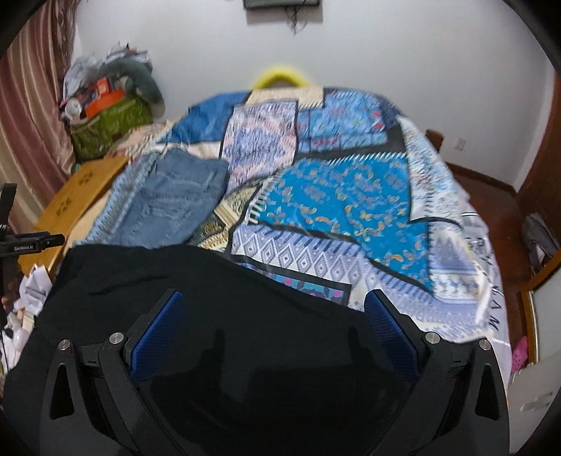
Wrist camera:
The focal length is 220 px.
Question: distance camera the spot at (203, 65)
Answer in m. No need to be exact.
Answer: Roughly 0.99 m from the viewpoint.

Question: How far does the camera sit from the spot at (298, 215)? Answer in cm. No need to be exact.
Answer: It's 23 cm away.

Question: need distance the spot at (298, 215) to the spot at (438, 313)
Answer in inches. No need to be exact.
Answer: approx 8 in

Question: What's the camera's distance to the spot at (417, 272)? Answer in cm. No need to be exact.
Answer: About 22 cm.

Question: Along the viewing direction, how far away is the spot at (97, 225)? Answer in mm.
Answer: Maybe 356 mm.

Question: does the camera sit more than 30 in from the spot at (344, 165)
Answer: no

